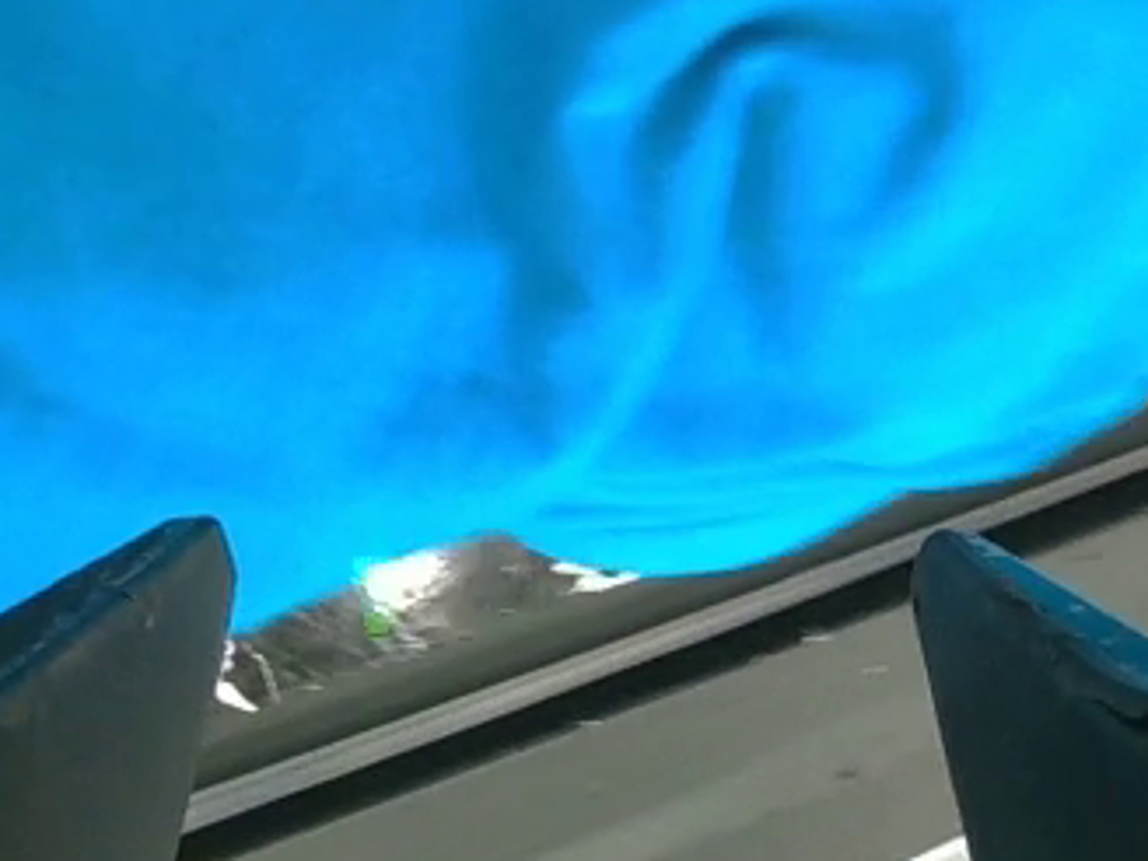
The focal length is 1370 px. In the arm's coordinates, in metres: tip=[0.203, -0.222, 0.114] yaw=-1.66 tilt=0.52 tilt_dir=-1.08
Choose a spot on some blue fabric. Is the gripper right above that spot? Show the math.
Blue fabric: at (628, 43)
Where the gripper would land: (387, 282)
Error right in the picture ≈ 0.034 m
Error up in the picture ≈ 0.033 m
Picture right, in the arm's axes = (cos(yaw), sin(yaw)) = (cos(-1.66), sin(-1.66)) = (-0.089, -0.996)
Picture up, in the arm's axes = (-sin(yaw), cos(yaw)) = (0.996, -0.089)
Move = error right * picture right + error up * picture up = 0.034 * (-0.089, -0.996) + 0.033 * (0.996, -0.089) = (0.030, -0.037) m
Target = tip + move = (0.203, -0.222) + (0.030, -0.037) = (0.233, -0.259) m
Distance to move = sqrt(0.030^2 + (-0.037)^2) = 0.048 m
Lined up (within 0.02 m)? 0.048 >= 0.02, so no
